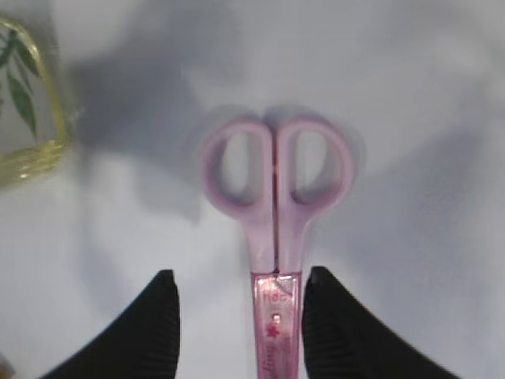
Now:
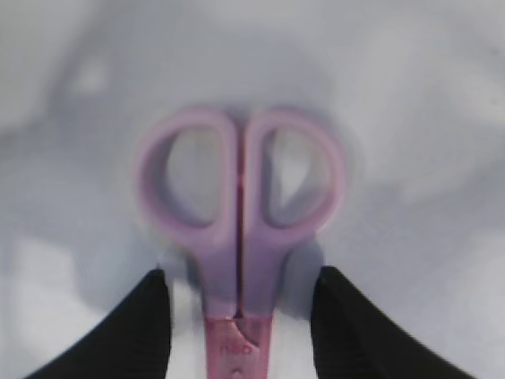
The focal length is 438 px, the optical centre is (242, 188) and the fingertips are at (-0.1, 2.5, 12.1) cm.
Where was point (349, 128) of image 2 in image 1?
[355, 130]
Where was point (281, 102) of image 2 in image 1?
[307, 108]
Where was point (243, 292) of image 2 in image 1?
[279, 253]
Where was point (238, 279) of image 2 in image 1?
[275, 242]
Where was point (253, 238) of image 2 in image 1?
[285, 212]
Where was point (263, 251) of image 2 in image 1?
[293, 221]
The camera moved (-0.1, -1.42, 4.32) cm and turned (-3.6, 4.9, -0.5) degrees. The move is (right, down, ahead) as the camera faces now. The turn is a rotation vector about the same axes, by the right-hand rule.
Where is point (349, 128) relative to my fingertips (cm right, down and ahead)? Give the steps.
In image 1: (355, 130)
Lens distortion: small
With the camera's turn undone = (355, 130) rotated by (3.6, -4.9, 0.5) degrees = (317, 104)
Shift in x = 317 - 349 = -32 px
Pixels from centre = 317 - 242 = 75 px
Depth = (focal length * move right - pixels from centre * move ahead) / shift = (438 * (-0.1) - 75 * 4.32) / (-32) = (-43.8 - 324) / (-32) = -367.8 / (-32) = 11.5 cm
Right of the camera = (x - centre x) * depth / focal length = (349 - 242) * 11.5 / 438 = 2.8 cm
Down from the camera = (y - centre y) * depth / focal length = (128 - 188) * 11.5 / 438 = -1.6 cm
From the fingertips = (right, down, depth) - fingertips = (2.8, -1.6, 11.5) - (-0.1, 2.5, 12.1) = (2.9, -4.1, -0.6) cm
If I closed now, would that point be between the fingertips? no
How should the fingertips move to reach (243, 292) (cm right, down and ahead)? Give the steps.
In image 1: (279, 253)
Lens distortion: small
With the camera's turn undone = (279, 253) rotated by (3.6, -4.9, 0.5) degrees = (241, 225)
Shift in y = 225 - 292 = -67 px
Pixels from centre = 225 - 188 = 37 px
Depth = (focal length * move down - pixels from centre * move ahead) / shift = (438 * (-1.42) - 37 * 4.32) / (-67) = (-621.96 - 159.84) / (-67) = -781.8 / (-67) = 11.7 cm
Right of the camera = (x - centre x) * depth / focal length = (243 - 242) * 11.7 / 438 = 0.0 cm
Down from the camera = (y - centre y) * depth / focal length = (292 - 188) * 11.7 / 438 = 2.8 cm
From the fingertips = (right, down, depth) - fingertips = (0.0, 2.8, 11.7) - (-0.1, 2.5, 12.1) = (0.1, 0.3, -0.4) cm
If I closed now, would that point be between the fingertips? yes
